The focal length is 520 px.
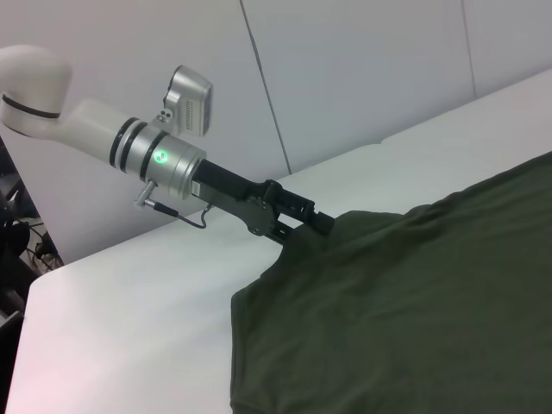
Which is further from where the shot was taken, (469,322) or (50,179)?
(50,179)

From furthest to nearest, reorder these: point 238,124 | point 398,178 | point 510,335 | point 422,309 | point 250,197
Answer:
point 238,124 > point 398,178 > point 250,197 > point 422,309 > point 510,335

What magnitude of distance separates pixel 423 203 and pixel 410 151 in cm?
21.2

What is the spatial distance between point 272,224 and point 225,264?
4.80 inches

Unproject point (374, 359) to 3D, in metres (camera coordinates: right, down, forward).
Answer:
(0.070, 0.113, 0.393)

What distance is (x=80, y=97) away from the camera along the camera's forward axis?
77.2 cm

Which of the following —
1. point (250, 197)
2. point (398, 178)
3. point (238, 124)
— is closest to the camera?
point (250, 197)

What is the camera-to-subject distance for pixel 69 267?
781mm

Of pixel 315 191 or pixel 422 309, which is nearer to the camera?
pixel 422 309

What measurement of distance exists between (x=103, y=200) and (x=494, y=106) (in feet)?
2.20

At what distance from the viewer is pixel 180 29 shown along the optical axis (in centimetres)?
78.9

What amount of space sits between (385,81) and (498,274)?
0.55 meters

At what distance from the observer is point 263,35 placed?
83.1 centimetres

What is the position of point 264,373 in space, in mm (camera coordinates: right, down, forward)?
(-13, 130, 413)

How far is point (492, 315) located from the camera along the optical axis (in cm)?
40.2

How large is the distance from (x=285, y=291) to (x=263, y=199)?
95 millimetres

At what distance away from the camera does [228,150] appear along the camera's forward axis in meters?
0.87

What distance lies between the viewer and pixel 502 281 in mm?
438

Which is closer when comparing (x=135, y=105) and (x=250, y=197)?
(x=250, y=197)

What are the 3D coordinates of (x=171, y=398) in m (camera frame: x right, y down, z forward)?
(-0.089, 0.154, 0.427)

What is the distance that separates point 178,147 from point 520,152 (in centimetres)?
45.1

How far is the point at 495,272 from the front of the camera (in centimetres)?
45.3

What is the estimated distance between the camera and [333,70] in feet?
2.90
